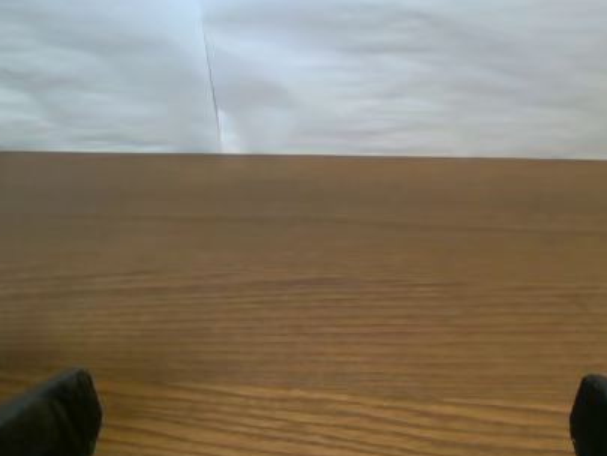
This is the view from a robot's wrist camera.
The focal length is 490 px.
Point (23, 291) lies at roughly 0.42 m from the camera.
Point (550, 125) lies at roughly 0.57 m from the camera.
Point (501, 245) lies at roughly 0.43 m from the camera.
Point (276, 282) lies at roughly 0.41 m from the camera.
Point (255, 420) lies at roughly 0.29 m from the camera.
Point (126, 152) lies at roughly 0.69 m from the camera.
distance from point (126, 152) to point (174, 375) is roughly 0.44 m
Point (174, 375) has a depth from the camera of 0.33 m.
